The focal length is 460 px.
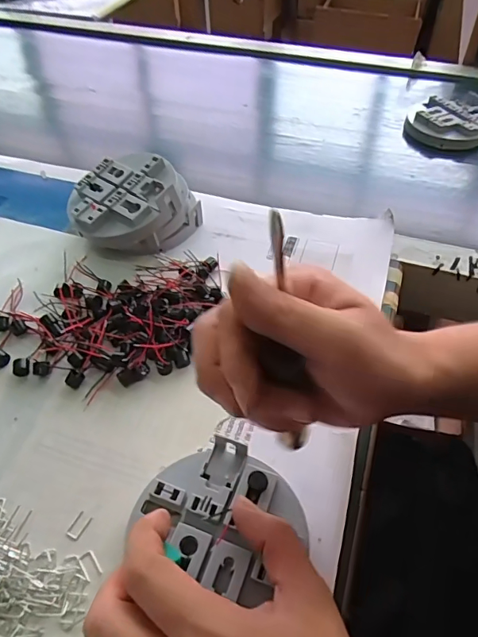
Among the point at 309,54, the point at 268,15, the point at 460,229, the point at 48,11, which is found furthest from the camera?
the point at 268,15

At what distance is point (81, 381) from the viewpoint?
0.338 metres

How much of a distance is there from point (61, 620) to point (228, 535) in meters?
0.099

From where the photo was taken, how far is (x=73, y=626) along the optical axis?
0.246 meters

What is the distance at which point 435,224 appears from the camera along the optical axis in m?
1.317

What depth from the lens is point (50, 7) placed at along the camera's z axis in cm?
89.1

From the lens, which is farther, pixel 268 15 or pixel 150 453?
pixel 268 15

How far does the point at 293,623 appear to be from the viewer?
0.202m

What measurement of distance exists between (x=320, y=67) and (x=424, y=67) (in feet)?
0.526

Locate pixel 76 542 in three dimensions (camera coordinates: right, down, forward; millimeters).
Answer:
(-97, 133, 273)

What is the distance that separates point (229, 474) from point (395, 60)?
2.332ft

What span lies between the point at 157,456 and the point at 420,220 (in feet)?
3.984

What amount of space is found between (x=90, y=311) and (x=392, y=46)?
2.075m

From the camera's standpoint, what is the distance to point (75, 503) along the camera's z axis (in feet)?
0.943

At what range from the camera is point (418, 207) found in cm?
126.4

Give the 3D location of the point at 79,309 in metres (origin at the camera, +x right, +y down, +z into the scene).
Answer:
(-0.131, -0.008, 0.378)

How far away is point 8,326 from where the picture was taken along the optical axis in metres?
0.368

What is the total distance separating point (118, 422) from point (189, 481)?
0.075m

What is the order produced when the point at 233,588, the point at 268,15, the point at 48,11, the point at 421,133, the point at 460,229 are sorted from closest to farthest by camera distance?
the point at 233,588 → the point at 421,133 → the point at 48,11 → the point at 460,229 → the point at 268,15

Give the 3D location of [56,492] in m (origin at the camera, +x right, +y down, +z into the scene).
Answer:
(-0.116, 0.111, 0.293)

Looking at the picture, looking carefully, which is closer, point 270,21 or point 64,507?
point 64,507

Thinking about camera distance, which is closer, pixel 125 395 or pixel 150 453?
pixel 150 453

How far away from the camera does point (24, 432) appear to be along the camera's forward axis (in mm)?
319
